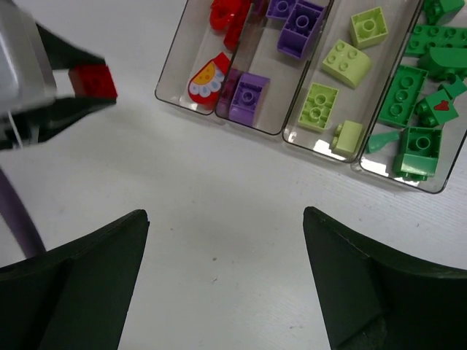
Input: If a scanner moves across this frame right to left, which of the purple lego at (x=300, y=30) or the small red lego at (x=205, y=85) gets scanned earlier?
Options: the small red lego | the purple lego
Output: the purple lego
Input: Loading items starting from the right side of the image, is the green lego brick at (x=346, y=62) loaded after or before the small red lego at (x=205, y=85)?
Options: after | before
Output: before
Input: If you kept only the pixel columns with index above width / 2, would the green lego brick at (x=346, y=62) still be visible?
Options: yes | no
Output: yes
